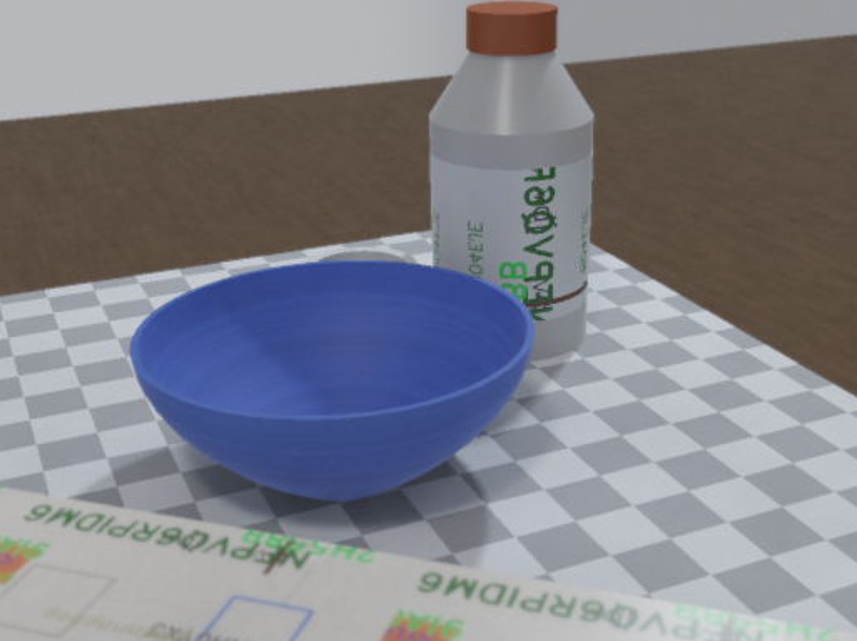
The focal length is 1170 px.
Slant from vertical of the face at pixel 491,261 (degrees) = 0
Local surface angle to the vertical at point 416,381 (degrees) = 48
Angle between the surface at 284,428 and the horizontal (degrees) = 83
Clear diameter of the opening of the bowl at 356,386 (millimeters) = 107
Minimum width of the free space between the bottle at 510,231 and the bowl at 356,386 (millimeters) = 28
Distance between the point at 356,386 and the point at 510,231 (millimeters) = 73
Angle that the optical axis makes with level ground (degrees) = 23
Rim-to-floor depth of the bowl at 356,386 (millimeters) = 40
